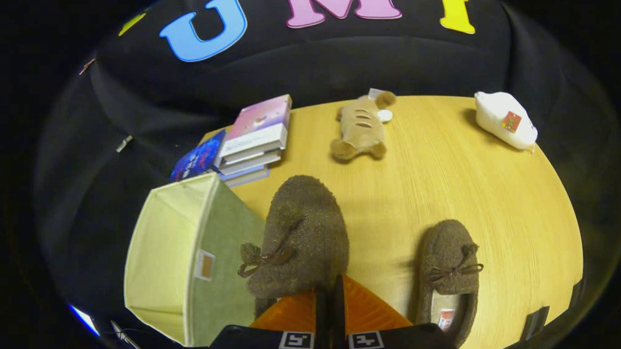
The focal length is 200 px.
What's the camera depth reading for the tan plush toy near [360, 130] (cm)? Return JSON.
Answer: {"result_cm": 42.3}
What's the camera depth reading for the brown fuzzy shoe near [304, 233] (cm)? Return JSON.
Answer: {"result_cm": 13.9}
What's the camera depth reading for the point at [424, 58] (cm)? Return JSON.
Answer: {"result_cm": 52.4}
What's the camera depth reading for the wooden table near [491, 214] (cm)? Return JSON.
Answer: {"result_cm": 25.7}
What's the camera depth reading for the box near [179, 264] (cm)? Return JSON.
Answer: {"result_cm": 34.4}
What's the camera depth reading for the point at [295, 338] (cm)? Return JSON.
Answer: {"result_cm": 5.5}
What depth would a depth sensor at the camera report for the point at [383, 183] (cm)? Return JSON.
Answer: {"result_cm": 38.6}
